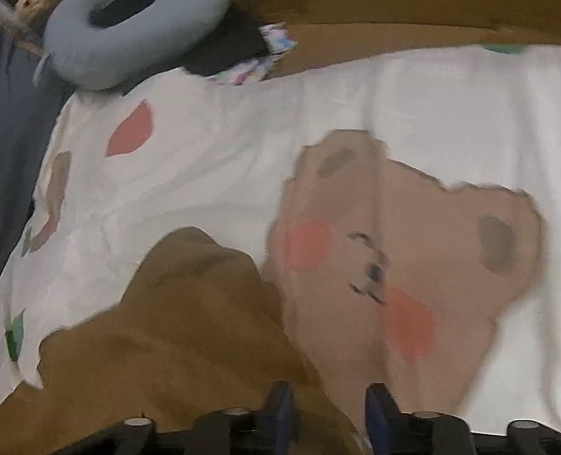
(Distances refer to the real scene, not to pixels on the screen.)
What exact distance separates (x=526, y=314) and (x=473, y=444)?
0.460ft

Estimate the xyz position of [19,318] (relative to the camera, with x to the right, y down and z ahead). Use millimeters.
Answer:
(-326, 102, 490)

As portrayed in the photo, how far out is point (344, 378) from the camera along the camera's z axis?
222 millimetres

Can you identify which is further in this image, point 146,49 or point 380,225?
point 146,49

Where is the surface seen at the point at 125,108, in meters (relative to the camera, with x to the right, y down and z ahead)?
(-0.198, -0.153, 0.542)

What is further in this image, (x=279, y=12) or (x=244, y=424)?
(x=279, y=12)

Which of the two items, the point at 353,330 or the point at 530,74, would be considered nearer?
the point at 353,330

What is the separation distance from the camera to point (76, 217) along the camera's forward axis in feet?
1.786

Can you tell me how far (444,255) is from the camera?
0.234 meters

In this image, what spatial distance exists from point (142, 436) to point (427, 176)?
0.242 meters

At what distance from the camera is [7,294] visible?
0.583 m

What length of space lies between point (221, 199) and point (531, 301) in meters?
0.270

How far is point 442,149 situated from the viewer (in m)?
0.284

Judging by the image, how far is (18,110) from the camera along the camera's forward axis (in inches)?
24.53

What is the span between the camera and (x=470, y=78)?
313mm

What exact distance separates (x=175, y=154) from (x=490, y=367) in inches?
15.76

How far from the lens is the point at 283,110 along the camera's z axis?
0.426 m
